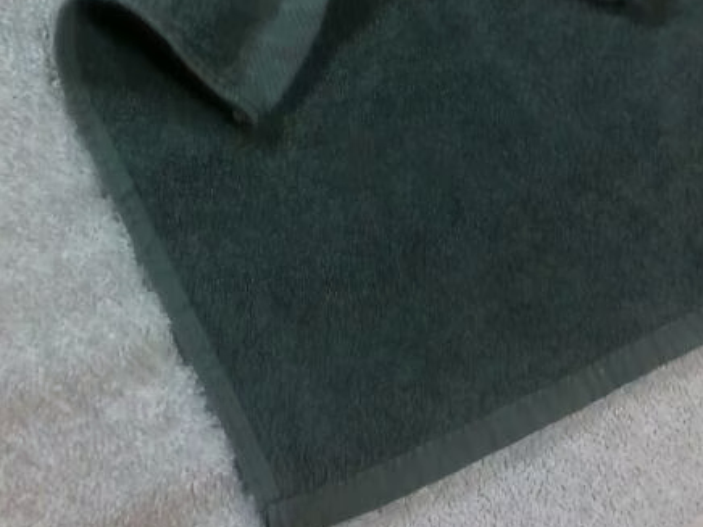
I'd like the distance from the camera to the spot at pixel (539, 363). In mm, please.
342
How far is it from the spot at pixel (331, 485) over to the spot at pixel (13, 23)? In mm, please.
179
How far off is the spot at pixel (63, 302) from whoever took this picture? In mm, please.
305
Straight-line distance, the spot at pixel (576, 99) to the spot at pixel (63, 302)? In mm, please.
198
How far is the spot at pixel (24, 163) located from the spot at pixel (510, 464)? In mm, please.
185
Would you say the spot at pixel (331, 485) or the spot at pixel (576, 99) is farther from the camera?
spot at pixel (576, 99)
Compute the depth of the spot at pixel (13, 23) in camera coordinates. In mm, please.
320
